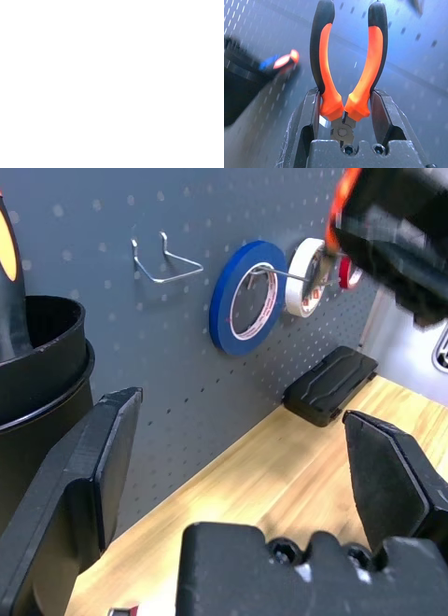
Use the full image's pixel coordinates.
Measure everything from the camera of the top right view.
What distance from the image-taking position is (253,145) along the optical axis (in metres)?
0.304

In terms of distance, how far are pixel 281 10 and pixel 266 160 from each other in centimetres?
34.0

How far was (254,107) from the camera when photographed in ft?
1.039

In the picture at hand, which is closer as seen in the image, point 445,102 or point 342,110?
point 342,110

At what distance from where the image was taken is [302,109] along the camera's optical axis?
100 mm

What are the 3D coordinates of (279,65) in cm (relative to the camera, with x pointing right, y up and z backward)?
(-9.7, 3.2, -24.3)

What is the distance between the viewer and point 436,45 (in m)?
0.213

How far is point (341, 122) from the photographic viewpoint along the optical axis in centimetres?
13.5

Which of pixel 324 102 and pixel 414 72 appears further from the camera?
pixel 414 72

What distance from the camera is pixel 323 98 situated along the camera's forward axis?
0.124m

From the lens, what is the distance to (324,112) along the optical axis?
0.415 feet

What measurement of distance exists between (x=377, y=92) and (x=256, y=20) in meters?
0.373

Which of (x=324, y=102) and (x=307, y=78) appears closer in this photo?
(x=324, y=102)

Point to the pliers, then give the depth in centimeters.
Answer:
[373, 52], 11.2 centimeters

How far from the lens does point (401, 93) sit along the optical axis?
221 mm

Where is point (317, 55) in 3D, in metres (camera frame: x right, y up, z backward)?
(-0.013, 0.022, -0.109)

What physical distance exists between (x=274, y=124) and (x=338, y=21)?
0.825ft

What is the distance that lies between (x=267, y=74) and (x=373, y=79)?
0.624ft
